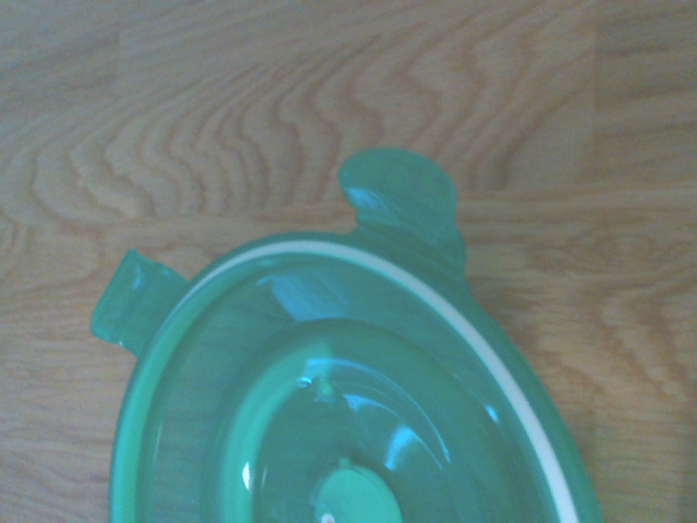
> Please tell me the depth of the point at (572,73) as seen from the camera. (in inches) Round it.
~7 inches
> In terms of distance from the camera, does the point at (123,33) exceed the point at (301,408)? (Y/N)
Y
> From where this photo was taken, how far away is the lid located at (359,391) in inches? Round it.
~8 inches
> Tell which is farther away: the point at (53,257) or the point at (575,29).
the point at (53,257)
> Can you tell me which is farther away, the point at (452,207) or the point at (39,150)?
the point at (39,150)
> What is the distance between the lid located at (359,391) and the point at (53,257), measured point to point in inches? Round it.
~7 inches
